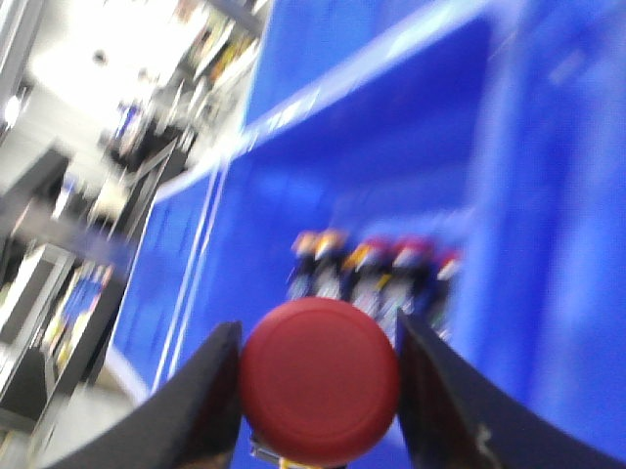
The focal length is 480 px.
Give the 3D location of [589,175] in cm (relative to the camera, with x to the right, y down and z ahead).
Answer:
(10.9, -1.9, 18.9)

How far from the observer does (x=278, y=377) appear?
0.110 meters

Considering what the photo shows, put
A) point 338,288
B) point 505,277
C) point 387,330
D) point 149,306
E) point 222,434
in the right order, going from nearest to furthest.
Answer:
1. point 222,434
2. point 505,277
3. point 387,330
4. point 338,288
5. point 149,306

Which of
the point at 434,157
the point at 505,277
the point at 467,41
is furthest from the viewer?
the point at 434,157

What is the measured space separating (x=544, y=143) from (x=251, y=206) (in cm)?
41.6

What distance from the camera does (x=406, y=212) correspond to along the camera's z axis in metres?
0.530

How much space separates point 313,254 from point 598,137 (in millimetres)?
404

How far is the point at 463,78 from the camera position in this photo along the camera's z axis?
13.04 inches

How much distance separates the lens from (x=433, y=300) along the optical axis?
0.410 meters

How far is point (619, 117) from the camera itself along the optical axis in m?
0.186

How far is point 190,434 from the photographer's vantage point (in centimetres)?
7.1

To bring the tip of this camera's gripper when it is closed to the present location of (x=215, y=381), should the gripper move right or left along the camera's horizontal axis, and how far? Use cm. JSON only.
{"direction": "left", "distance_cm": 2.0}

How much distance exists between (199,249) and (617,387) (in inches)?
20.39

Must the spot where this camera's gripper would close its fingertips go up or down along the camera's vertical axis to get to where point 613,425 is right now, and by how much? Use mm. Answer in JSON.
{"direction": "down", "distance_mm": 38}

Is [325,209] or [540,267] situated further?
[325,209]

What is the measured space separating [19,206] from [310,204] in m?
0.596

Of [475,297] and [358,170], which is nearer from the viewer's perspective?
[475,297]

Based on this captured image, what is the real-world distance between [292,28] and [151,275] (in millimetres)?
578

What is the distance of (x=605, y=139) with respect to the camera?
188mm

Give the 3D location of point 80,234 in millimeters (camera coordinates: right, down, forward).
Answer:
(-448, 21, 948)

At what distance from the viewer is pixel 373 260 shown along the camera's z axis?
0.465m

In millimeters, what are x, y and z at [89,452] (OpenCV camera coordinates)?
(-30, 31, 66)

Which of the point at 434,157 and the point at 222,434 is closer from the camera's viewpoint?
the point at 222,434

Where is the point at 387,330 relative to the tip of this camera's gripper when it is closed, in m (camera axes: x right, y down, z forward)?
(0.064, 0.060, 0.296)

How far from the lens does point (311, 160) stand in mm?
555

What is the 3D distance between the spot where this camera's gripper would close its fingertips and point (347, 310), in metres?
0.012

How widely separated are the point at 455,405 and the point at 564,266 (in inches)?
5.41
